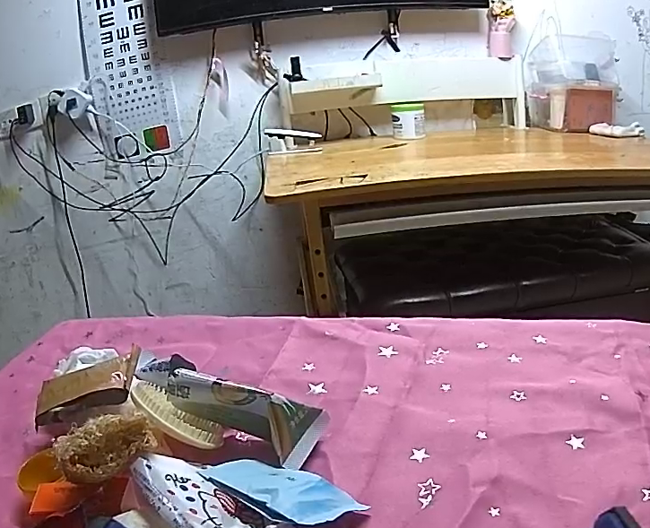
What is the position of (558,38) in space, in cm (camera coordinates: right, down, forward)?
(73.3, -77.0, 158.2)

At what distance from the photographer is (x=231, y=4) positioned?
1.452 meters

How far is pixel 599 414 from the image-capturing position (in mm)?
295

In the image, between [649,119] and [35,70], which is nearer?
[35,70]

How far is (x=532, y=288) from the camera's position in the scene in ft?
3.876

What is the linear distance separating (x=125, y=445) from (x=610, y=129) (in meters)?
1.641

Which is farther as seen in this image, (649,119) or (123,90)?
(649,119)

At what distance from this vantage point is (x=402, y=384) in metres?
0.358

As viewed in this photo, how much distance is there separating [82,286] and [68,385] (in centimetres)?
155.9

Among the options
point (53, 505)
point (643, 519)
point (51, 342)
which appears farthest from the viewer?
point (51, 342)

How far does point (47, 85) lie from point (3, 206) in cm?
42.9

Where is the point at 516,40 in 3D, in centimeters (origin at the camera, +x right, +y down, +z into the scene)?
(58.9, -73.6, 158.6)

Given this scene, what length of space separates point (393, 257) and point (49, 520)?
1191mm

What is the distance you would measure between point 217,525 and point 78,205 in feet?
5.439

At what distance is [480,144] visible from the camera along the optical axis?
1.363 meters

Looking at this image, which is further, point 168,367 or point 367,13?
point 367,13

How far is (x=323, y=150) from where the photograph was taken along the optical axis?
1.488 m

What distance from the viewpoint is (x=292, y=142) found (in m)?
1.588

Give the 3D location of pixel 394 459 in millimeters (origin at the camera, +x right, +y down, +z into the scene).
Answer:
(38, 106, 286)

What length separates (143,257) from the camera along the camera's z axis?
172.2cm

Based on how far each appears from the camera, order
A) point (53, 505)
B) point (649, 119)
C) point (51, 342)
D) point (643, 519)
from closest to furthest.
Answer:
point (643, 519) → point (53, 505) → point (51, 342) → point (649, 119)

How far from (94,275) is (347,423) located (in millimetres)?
1606

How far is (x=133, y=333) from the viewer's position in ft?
1.592
